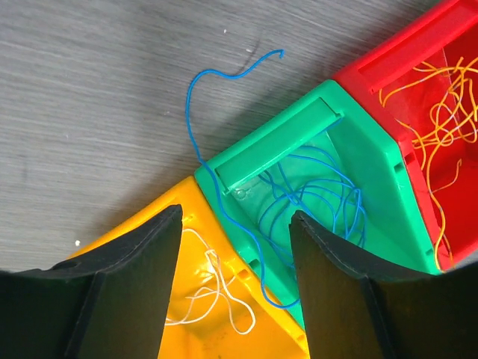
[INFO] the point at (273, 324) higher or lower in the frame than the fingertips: lower
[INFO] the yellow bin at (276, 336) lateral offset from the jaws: right: 3.6 cm
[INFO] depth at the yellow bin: 26.3 cm
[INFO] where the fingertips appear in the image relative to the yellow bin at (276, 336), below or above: above
